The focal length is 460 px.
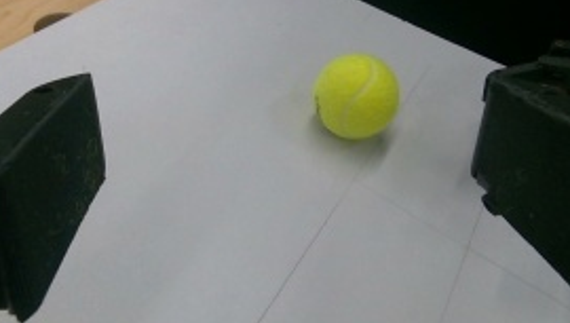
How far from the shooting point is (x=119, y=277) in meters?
0.267

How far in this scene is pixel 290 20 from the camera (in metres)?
0.483

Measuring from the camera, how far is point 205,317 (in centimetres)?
26.3

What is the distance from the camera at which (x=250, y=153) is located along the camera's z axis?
0.351 metres

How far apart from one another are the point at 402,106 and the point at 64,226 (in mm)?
375

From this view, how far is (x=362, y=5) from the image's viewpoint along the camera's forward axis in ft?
1.744

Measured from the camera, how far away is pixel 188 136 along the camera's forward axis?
34.9 cm

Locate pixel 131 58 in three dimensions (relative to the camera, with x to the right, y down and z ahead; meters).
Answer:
(-0.135, -0.091, 0.393)

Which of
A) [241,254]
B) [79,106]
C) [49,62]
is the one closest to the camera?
[79,106]

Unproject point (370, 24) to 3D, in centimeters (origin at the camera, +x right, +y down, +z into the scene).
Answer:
(9.4, -15.3, 50.7)

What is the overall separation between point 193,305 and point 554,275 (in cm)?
25.2

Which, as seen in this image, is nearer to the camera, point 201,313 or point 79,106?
point 79,106

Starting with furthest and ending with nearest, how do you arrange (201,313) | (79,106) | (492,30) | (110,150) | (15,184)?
(492,30), (110,150), (201,313), (79,106), (15,184)

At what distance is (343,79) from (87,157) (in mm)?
262

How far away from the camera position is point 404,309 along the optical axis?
29.4 cm

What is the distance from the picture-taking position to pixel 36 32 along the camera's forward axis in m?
0.389

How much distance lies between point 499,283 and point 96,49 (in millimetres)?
367

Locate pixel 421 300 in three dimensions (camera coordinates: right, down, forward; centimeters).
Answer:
(8.6, 8.8, 30.1)

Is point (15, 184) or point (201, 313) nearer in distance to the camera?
point (15, 184)

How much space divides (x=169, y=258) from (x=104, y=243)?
0.041 meters

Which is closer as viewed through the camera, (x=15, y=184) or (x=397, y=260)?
(x=15, y=184)

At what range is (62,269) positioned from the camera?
0.859ft

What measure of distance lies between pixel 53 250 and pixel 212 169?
250 mm
